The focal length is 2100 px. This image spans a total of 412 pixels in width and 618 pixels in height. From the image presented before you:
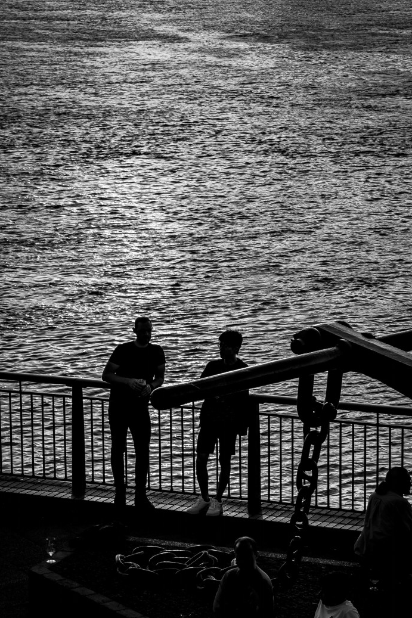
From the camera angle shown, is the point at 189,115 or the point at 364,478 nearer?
the point at 364,478

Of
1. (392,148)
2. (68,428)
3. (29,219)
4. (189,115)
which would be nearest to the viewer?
(68,428)

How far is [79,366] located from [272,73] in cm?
5174

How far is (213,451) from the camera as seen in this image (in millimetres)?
18667

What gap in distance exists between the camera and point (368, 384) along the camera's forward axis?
2582 centimetres

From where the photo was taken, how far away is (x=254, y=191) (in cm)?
4713

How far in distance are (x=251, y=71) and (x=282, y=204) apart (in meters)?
34.6

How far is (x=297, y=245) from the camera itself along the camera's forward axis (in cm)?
3869

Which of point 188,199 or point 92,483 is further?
point 188,199

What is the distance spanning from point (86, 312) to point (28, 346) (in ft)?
9.73

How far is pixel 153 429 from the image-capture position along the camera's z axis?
22.8m

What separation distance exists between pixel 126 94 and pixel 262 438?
50324 mm

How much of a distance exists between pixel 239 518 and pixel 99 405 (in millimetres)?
4953

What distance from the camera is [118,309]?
106 ft

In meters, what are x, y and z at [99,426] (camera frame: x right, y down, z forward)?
(-1.13, 1.25, 22.31)

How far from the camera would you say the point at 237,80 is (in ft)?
248

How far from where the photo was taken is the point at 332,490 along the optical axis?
19.6 m

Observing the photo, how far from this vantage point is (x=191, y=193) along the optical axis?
47073 mm

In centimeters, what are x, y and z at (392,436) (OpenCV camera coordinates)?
(187, 128, 2105)

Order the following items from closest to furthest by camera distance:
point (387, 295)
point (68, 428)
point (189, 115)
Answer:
1. point (68, 428)
2. point (387, 295)
3. point (189, 115)

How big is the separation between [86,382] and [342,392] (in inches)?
261

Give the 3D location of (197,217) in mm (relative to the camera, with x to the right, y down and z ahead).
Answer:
(-183, -1864, 43008)

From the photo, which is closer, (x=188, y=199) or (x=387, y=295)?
(x=387, y=295)
